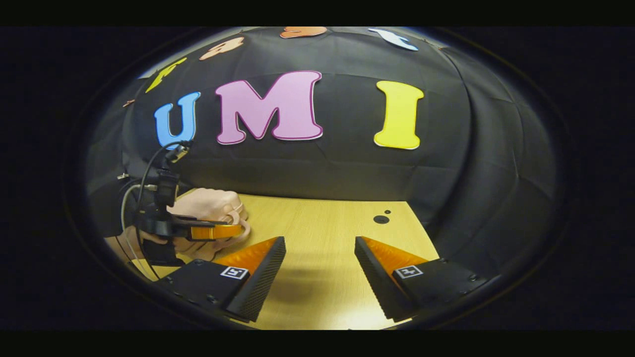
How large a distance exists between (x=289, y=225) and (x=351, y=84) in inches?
21.37

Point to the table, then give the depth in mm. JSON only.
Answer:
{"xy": [317, 218], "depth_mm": 509}

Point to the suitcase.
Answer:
(211, 206)

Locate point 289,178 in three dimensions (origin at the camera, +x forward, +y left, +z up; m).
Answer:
(0.561, 0.105, 0.050)

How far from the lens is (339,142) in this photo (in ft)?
1.466

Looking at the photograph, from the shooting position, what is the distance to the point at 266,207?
1.864ft

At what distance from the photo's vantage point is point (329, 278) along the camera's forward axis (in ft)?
0.961

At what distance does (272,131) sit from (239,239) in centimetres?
38.2

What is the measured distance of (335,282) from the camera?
28.1 cm

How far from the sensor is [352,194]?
1.948 feet

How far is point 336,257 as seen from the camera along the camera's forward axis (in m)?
0.360

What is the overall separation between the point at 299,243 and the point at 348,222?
0.183 metres

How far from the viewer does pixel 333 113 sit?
0.382 m

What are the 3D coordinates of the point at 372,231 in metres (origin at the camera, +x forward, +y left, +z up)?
(0.450, -0.177, -0.151)

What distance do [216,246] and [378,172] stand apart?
590 mm

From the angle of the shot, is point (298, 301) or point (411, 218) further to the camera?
point (411, 218)

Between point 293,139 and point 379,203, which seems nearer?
point 293,139

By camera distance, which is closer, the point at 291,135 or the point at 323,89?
the point at 323,89

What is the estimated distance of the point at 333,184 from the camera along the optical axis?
0.565m
